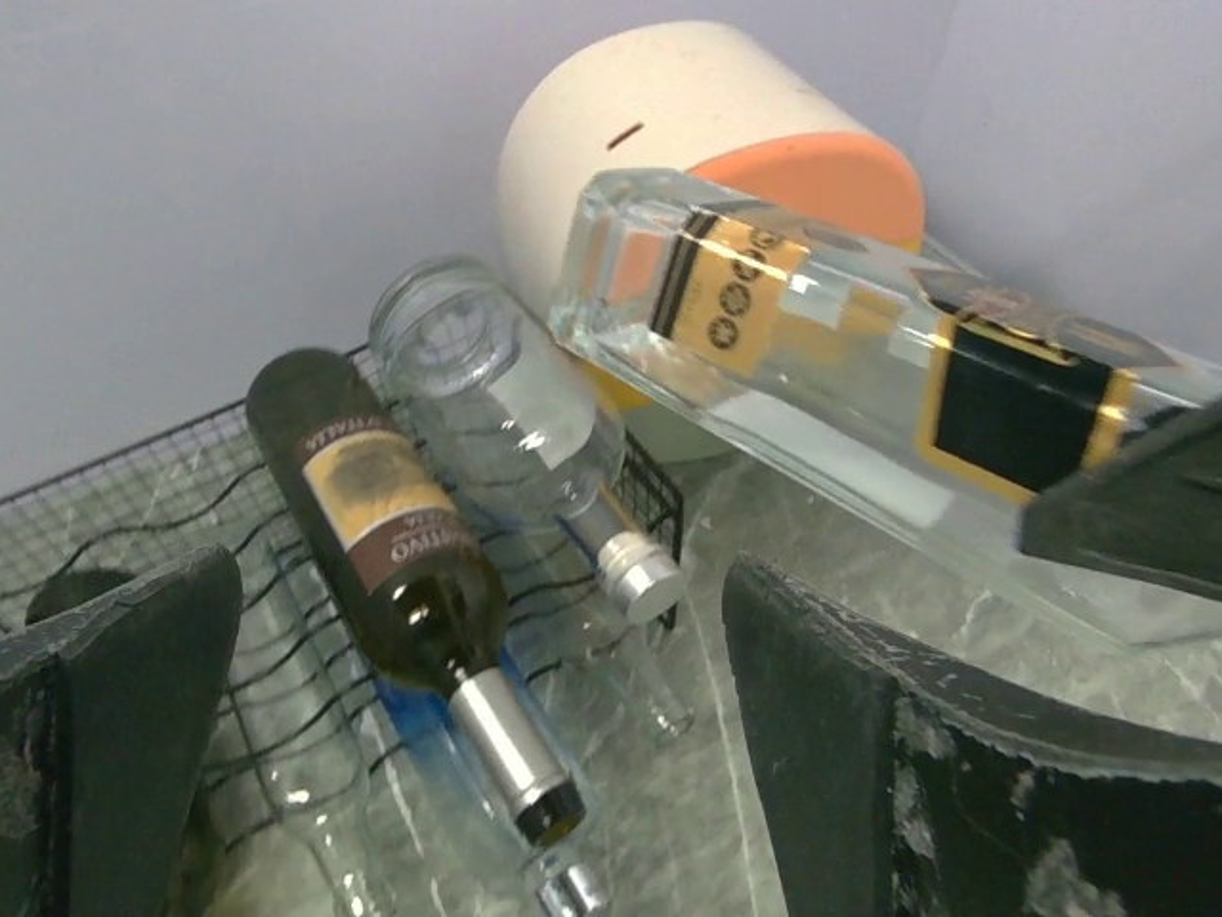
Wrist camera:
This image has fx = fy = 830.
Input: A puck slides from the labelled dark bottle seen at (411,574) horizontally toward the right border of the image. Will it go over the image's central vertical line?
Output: Yes
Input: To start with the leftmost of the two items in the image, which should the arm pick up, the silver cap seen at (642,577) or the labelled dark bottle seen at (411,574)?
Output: The labelled dark bottle
